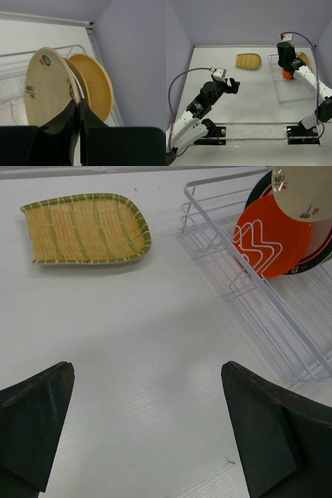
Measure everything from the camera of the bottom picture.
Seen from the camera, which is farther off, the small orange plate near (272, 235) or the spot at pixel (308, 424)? the small orange plate near (272, 235)
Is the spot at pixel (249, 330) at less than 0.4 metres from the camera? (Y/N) N
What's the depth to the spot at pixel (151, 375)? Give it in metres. 0.413 metres
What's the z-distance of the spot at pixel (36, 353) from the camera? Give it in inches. 15.0 inches
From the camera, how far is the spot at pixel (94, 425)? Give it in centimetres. 35.7 centimetres
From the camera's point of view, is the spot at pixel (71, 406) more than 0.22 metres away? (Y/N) Y
